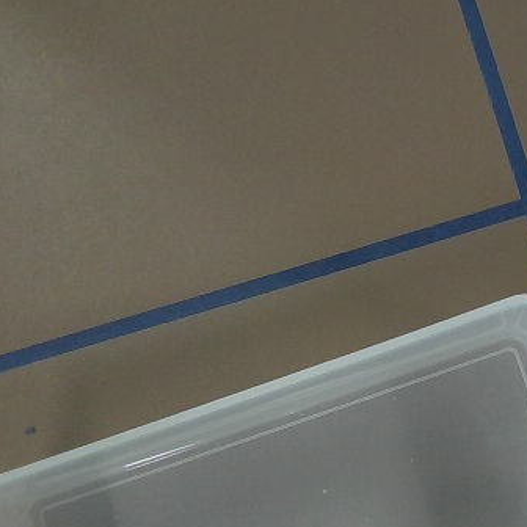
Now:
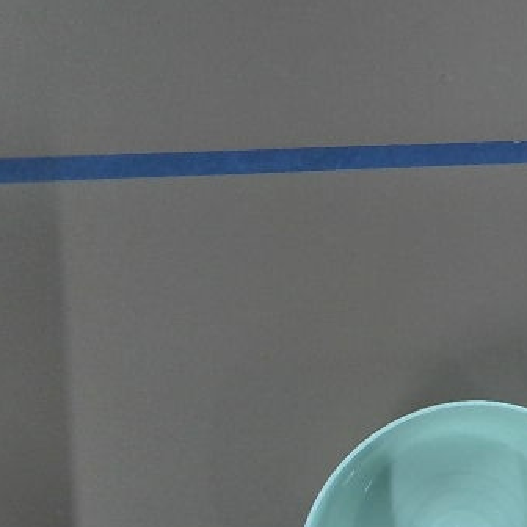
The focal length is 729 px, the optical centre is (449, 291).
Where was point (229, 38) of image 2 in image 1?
out of view
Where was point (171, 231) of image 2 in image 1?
out of view
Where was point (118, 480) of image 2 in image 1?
out of view
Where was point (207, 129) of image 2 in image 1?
out of view
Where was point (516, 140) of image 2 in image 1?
out of view
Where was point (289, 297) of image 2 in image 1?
out of view
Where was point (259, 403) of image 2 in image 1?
out of view
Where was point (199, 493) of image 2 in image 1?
out of view
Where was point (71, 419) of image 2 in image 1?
out of view
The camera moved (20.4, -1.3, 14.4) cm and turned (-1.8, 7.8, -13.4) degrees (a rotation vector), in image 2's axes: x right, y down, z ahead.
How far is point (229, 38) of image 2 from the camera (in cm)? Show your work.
Match in image 1: out of view, so can't triangulate
Depth: about 29.3 cm
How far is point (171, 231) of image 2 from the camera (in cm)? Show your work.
Match in image 1: out of view, so can't triangulate
Depth: about 28.4 cm
